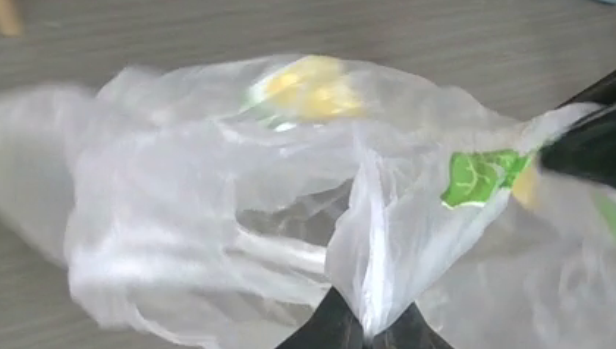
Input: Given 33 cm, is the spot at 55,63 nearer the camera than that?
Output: Nope.
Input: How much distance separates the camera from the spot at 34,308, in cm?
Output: 47.0 cm.
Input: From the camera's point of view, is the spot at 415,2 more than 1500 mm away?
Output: Nope.
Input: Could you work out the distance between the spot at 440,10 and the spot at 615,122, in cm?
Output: 42.8 cm.
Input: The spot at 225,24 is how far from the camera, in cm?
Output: 58.7 cm.
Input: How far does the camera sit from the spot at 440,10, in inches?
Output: 24.9 in.
